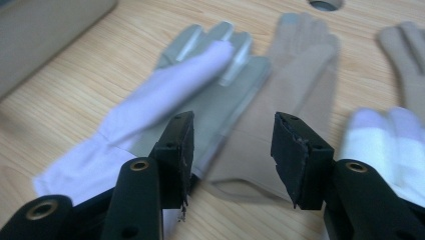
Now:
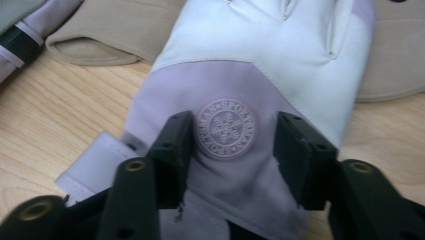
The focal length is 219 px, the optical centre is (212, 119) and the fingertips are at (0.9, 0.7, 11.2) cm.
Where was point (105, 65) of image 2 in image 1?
[257, 203]
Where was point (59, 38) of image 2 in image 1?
[216, 179]
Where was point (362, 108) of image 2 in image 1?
out of view
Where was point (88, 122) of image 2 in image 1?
out of view
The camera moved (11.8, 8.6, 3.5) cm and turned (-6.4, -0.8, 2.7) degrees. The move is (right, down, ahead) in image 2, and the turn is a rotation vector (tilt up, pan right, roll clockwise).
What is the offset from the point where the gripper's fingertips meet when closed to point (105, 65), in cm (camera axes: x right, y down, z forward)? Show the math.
Same point in image 1: (257, 203)
Lens distortion: small
With the camera's turn undone = (257, 203) rotated by (6.4, 0.8, -2.7) degrees = (262, 174)
Disparity in x = 262 - 105 = 157 px
Pixels from centre = 262 - 212 = 50 px
Depth = (focal length * move right - pixels from centre * move ahead) / disparity = (219 * 11.8 - 50 * 3.5) / 157 = (2584.2 - 175) / 157 = 2409.2 / 157 = 15.3 cm
Right of the camera = (x - centre x) * depth / focal length = (105 - 212) * 15.3 / 219 = -7.5 cm
Down from the camera = (y - centre y) * depth / focal length = (65 - 119) * 15.3 / 219 = -3.8 cm
Offset = (right, down, depth) - fingertips = (-7.5, -3.8, 15.3) - (0.9, 0.7, 11.2) = (-8.4, -4.5, 4.1) cm
Between the fingers? no
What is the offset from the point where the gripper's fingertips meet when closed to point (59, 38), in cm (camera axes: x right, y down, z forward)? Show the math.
Same point in image 1: (216, 179)
Lens distortion: small
With the camera's turn undone = (216, 179) rotated by (6.4, 0.8, -2.7) degrees = (221, 153)
Disparity in x = 221 - 59 = 162 px
Pixels from centre = 221 - 212 = 9 px
Depth = (focal length * move right - pixels from centre * move ahead) / disparity = (219 * 11.8 - 9 * 3.5) / 162 = (2584.2 - 31.5) / 162 = 2552.7 / 162 = 15.8 cm
Right of the camera: about -11.2 cm
Down from the camera: about -5.9 cm
Offset = (right, down, depth) - fingertips = (-11.2, -5.9, 15.8) - (0.9, 0.7, 11.2) = (-12.1, -6.6, 4.6) cm
Between the fingers? no
